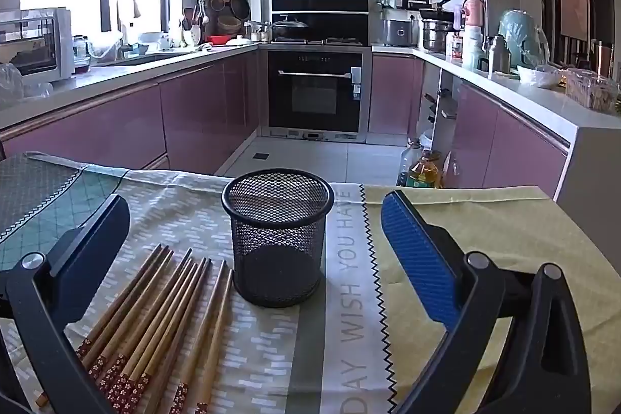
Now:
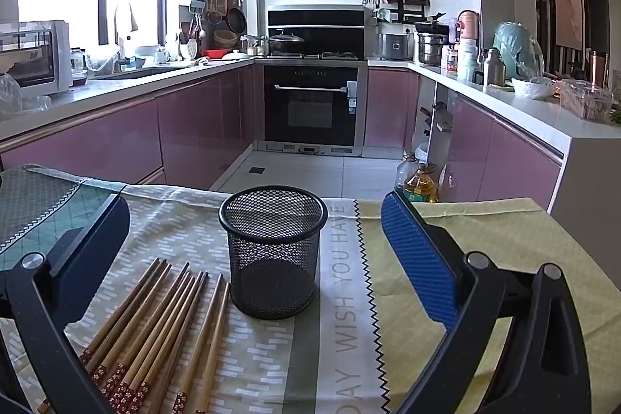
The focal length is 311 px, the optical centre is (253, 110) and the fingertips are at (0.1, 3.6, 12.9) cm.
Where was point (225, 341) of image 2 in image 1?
[228, 330]
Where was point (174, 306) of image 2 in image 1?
[176, 294]
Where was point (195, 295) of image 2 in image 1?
[198, 282]
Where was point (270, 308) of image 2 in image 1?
[274, 296]
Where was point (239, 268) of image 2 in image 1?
[242, 255]
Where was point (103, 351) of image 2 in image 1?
[102, 341]
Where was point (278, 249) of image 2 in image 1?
[282, 234]
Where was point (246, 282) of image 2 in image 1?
[250, 269]
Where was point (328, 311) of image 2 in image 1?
[334, 299]
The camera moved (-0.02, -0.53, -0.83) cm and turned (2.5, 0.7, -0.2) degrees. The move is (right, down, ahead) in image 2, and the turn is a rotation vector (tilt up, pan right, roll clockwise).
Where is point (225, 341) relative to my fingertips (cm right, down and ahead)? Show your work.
Same point in image 1: (228, 330)
Lens distortion: too large to triangulate
Depth by eye ≈ 20.2 cm
Right of the camera ≈ -2.3 cm
Down from the camera ≈ 18.9 cm
From the fingertips = (right, down, depth) − fingertips = (-2.3, 18.9, 20.2) − (0.1, 3.6, 12.9) = (-2.4, 15.3, 7.3) cm
Would closing now pinch that exact spot? no
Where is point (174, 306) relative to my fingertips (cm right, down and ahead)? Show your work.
Same point in image 1: (176, 294)
Lens distortion: too large to triangulate
Depth by eye ≈ 23.6 cm
Right of the camera ≈ -7.2 cm
Down from the camera ≈ 17.9 cm
From the fingertips = (right, down, depth) − fingertips = (-7.2, 17.9, 23.6) − (0.1, 3.6, 12.9) = (-7.3, 14.3, 10.7) cm
Would closing now pinch that exact spot? no
